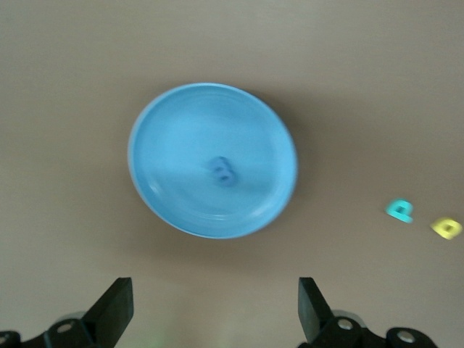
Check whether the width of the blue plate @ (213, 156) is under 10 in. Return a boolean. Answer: True
